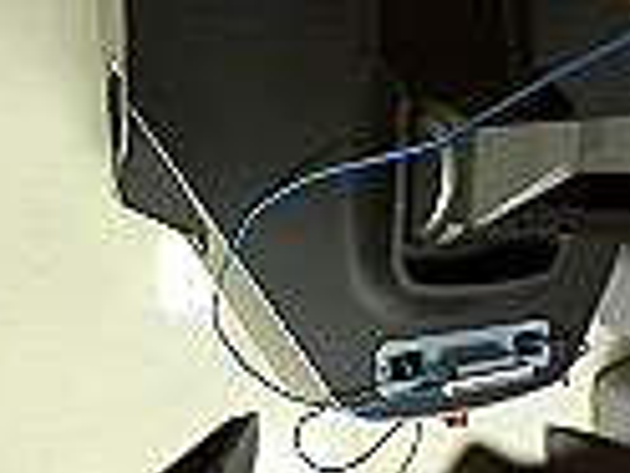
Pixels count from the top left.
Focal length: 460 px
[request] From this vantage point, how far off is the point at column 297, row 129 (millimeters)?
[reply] 404 millimeters
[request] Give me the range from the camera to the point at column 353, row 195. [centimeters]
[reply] 41.3 centimeters
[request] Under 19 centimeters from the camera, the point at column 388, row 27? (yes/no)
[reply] no
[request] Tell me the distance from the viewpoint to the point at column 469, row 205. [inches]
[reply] 14.0 inches
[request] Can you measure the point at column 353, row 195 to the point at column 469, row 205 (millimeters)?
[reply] 105 millimeters
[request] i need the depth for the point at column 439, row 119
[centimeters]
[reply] 37.0 centimeters
